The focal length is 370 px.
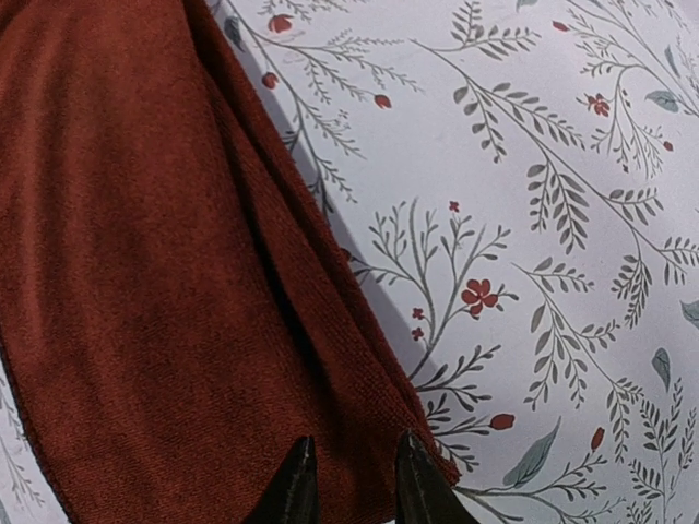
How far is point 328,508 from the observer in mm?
102

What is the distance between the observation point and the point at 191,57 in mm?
114

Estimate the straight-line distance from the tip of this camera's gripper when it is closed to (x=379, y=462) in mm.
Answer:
15

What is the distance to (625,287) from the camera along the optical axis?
0.420ft

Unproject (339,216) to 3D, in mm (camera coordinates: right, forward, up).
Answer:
(-4, 125, 14)

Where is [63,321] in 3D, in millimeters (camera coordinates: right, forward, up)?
(-100, 102, -22)

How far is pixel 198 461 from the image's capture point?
0.102 metres

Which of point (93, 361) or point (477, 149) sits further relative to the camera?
point (477, 149)

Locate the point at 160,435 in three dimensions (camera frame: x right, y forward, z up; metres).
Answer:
(-0.063, 0.102, -0.057)

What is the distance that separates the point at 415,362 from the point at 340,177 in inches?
2.69

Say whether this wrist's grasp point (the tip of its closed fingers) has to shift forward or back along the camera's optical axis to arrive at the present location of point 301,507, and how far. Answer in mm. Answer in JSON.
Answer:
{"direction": "back", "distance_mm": 30}

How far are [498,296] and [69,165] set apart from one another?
0.166 meters

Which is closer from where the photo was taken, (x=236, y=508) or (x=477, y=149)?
(x=236, y=508)

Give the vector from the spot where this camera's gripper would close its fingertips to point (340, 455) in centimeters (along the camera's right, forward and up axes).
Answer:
(-0.5, 1.0, -0.8)

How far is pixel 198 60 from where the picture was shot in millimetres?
117

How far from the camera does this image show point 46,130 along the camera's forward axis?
4.24 inches

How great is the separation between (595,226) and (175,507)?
192 mm

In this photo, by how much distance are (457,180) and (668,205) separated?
0.117 meters

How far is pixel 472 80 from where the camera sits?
0.444 ft

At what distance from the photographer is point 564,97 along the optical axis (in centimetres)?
13.8

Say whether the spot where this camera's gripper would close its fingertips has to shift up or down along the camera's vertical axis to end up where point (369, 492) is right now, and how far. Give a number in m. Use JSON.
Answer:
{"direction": "down", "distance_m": 0.022}

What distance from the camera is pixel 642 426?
0.121 metres

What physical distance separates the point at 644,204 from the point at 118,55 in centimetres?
23.8

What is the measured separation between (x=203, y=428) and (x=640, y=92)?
0.250 meters
